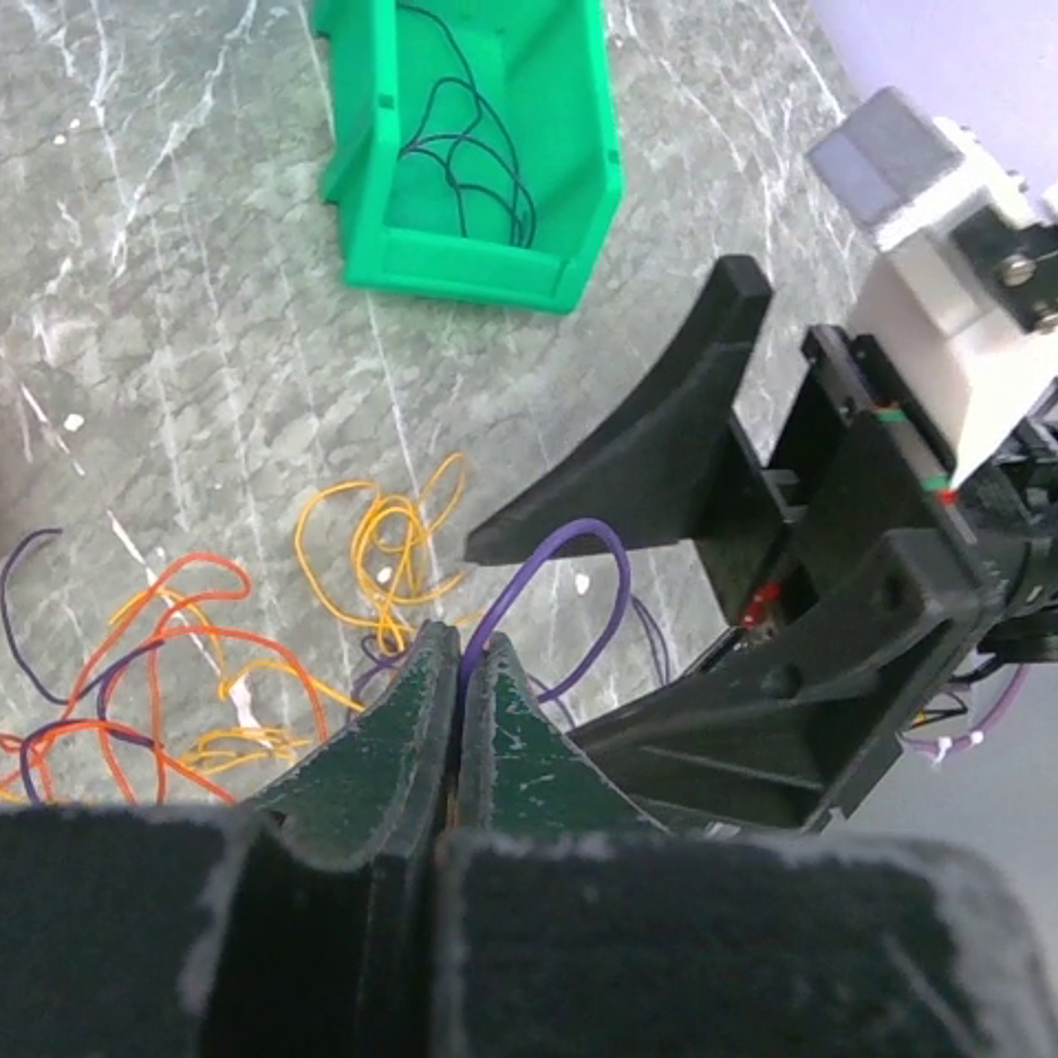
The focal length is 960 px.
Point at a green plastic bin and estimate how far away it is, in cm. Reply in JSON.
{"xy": [472, 166], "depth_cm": 49.3}
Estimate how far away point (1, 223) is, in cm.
37.5
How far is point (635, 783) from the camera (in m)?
0.252
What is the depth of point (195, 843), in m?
0.034
